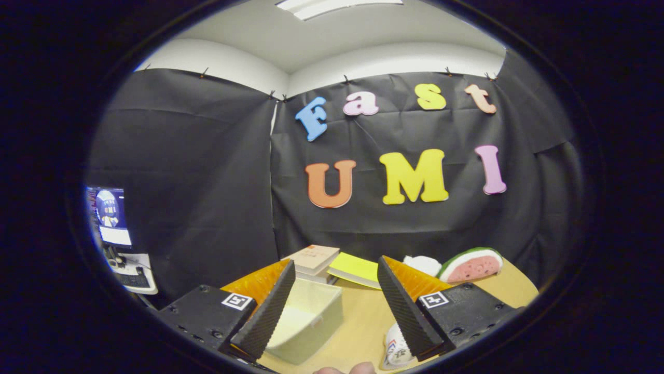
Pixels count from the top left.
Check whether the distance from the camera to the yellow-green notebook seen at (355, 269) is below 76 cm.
yes
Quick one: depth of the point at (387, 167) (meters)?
0.870 m
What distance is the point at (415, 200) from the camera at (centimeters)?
79.8 cm
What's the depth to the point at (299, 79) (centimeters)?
171.0 cm
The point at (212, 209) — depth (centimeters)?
77.9 cm
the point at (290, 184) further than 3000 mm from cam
no
